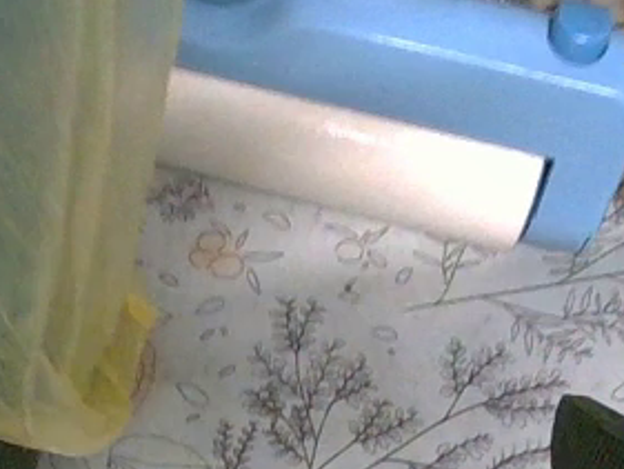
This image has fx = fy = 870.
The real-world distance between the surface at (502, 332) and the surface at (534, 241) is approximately 28mm.
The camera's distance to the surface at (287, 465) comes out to 218mm.
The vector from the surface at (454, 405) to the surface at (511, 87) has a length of 84mm.
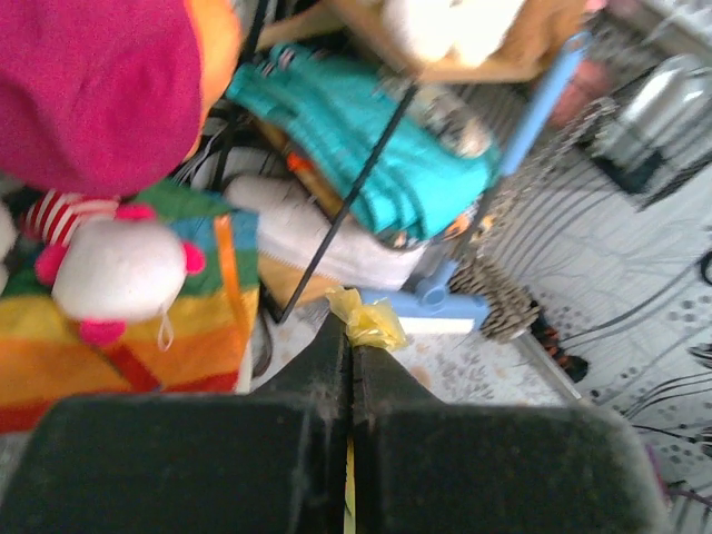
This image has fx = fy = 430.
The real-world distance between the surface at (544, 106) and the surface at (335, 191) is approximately 244mm.
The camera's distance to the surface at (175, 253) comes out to 459mm.
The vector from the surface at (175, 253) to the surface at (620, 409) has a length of 775mm.
